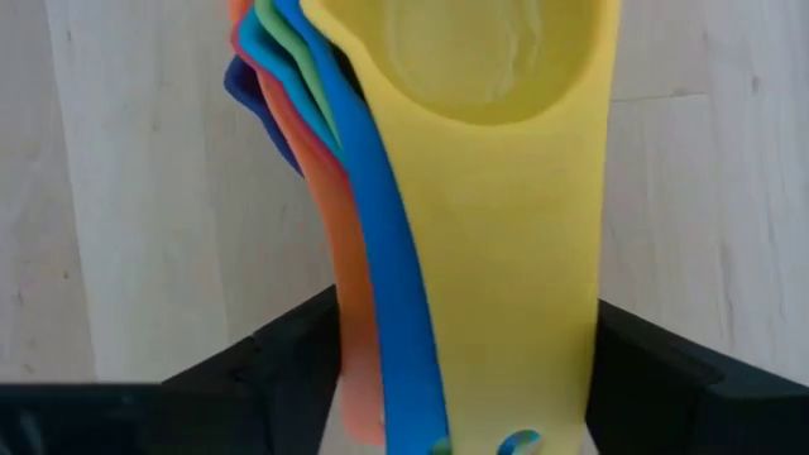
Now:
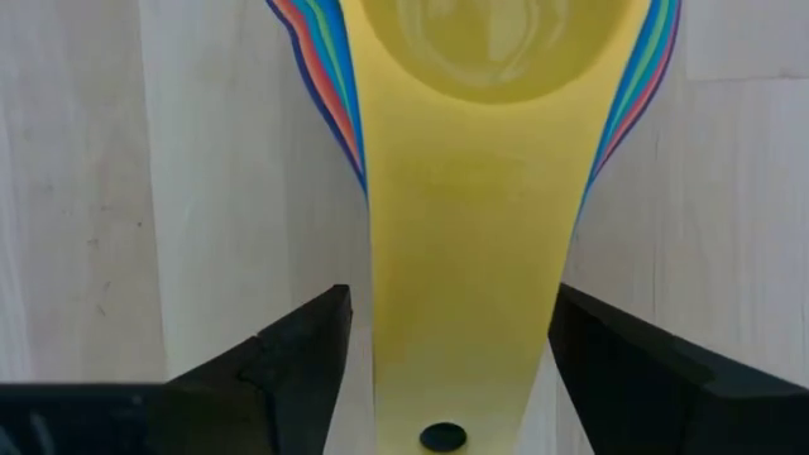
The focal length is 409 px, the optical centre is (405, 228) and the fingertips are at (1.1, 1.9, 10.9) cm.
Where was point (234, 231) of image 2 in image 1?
[165, 272]
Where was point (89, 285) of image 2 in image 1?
[14, 343]
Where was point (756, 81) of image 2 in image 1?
[650, 101]
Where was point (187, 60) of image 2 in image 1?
[110, 109]
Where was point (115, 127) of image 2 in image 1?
[35, 181]
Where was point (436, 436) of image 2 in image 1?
out of view
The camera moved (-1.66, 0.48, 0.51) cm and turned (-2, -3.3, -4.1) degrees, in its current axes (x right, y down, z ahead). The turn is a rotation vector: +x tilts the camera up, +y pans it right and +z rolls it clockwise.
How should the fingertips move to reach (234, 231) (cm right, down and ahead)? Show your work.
In image 1: (165, 272)
Lens distortion: small
With the camera's turn undone = (165, 272) rotated by (2, 3.3, 4.1) degrees = (194, 241)
Parallax in x = 194 − 234 = -40 px
Pixels from centre = 194 − 405 = -211 px
Depth = (focal length × move right − pixels from centre × move ahead) ÷ parallax = (409 × (-1.66) − (-211) × 0.51) ÷ (-40) = (-678.94 − (-107.61)) ÷ (-40) = -571.33 ÷ (-40) = 14.3 cm
Right of the camera = (x − centre x) × depth ÷ focal length = (234 − 405) × 14.3 ÷ 409 = -6.0 cm
Down from the camera = (y − centre y) × depth ÷ focal length = (231 − 228) × 14.3 ÷ 409 = 0.1 cm
Offset = (right, down, depth) − fingertips = (-6.0, 0.1, 14.3) − (1.1, 1.9, 10.9) = (-7.1, -1.8, 3.4) cm
Between the fingers? no
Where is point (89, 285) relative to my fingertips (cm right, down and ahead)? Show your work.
In image 1: (14, 343)
Lens distortion: small
With the camera's turn undone = (14, 343) rotated by (2, 3.3, 4.1) degrees = (53, 297)
Parallax in x = 53 − 89 = -36 px
Pixels from centre = 53 − 405 = -352 px
Depth = (focal length × move right − pixels from centre × move ahead) ÷ parallax = (409 × (-1.66) − (-352) × 0.51) ÷ (-36) = (-678.94 − (-179.52)) ÷ (-36) = -499.42 ÷ (-36) = 13.9 cm
Right of the camera ≈ -10.9 cm
Down from the camera ≈ 2.0 cm
Offset = (right, down, depth) − fingertips = (-10.9, 2.0, 13.9) − (1.1, 1.9, 10.9) = (-12.0, 0.1, 3.0) cm
Between the fingers? no
